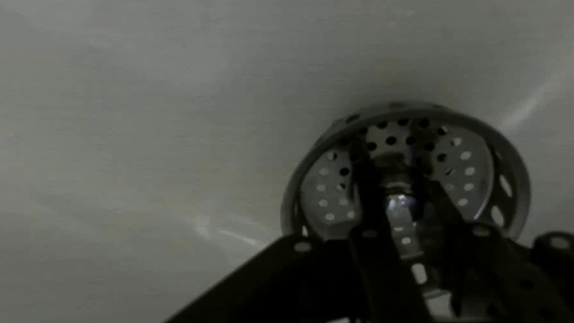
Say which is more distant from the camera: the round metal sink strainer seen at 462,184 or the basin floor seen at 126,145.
basin floor
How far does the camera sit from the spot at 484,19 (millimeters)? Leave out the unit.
174
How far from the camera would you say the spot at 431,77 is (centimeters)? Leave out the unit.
18.8
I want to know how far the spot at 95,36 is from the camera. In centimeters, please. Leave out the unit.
17.8
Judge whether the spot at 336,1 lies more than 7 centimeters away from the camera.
Yes.
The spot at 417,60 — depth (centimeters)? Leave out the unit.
18.4
